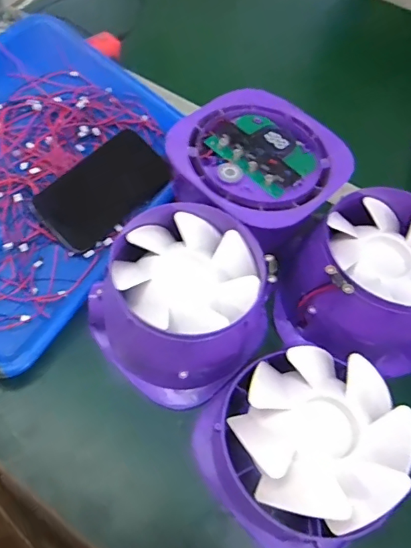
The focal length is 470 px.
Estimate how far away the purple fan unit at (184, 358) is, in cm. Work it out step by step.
Edge pixels: (180, 203), (180, 410)
Real size ≈ 16.8 cm
Apparent size = 410 − 203 = 207 px
Depth = focal length × real size ÷ apparent size = 470 × 16.8 ÷ 207 = 38.1 cm
